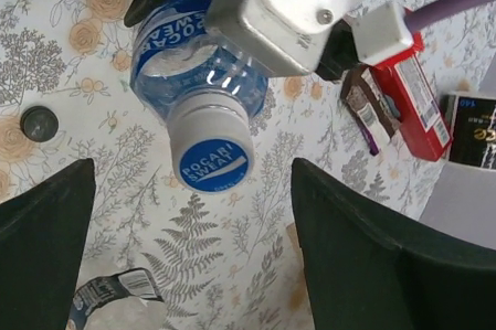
> From the camera, how far is the blue-and-white cap at x=209, y=124?
[1] 105mm [2] 72mm [3] 153mm
3
